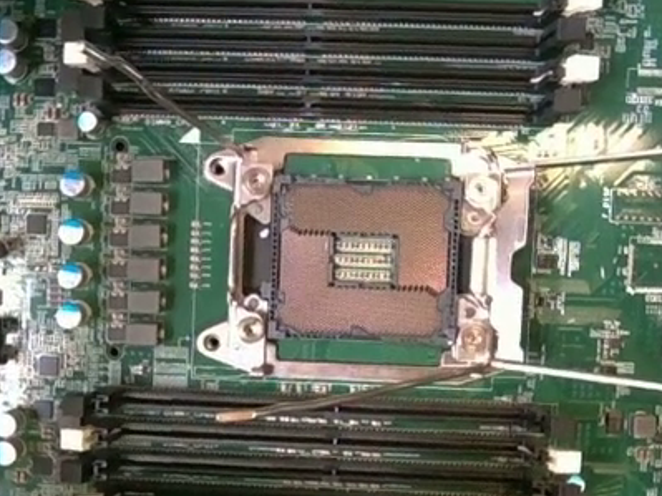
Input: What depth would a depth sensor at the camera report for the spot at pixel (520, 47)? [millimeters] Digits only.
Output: 213
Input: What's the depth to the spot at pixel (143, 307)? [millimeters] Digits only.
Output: 201
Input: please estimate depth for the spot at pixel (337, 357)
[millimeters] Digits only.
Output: 209
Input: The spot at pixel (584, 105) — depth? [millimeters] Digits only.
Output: 205
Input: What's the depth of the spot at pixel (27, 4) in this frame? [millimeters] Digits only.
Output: 211
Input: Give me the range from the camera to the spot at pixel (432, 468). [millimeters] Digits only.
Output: 206
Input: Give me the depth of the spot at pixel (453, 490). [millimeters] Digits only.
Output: 207
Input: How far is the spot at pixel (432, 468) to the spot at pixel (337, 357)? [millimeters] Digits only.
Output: 47
